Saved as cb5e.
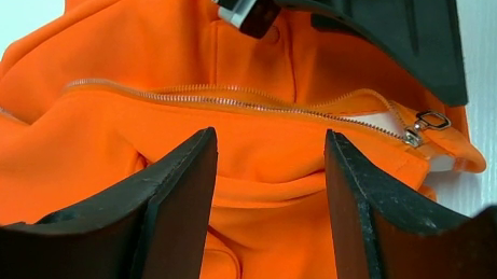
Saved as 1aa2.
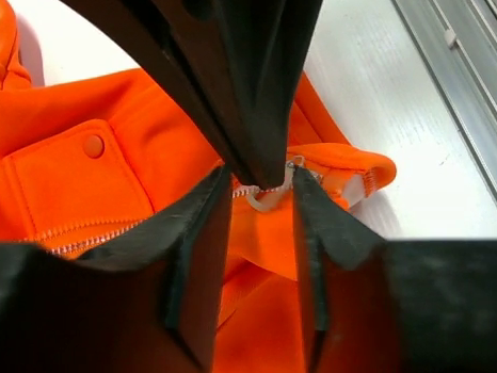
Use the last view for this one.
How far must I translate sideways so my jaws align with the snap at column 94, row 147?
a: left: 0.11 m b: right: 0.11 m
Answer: a: left: 0.11 m
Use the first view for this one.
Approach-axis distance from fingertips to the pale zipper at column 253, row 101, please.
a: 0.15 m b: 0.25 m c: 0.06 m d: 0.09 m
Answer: d: 0.09 m
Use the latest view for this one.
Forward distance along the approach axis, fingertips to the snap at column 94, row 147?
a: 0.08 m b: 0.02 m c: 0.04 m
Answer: a: 0.08 m
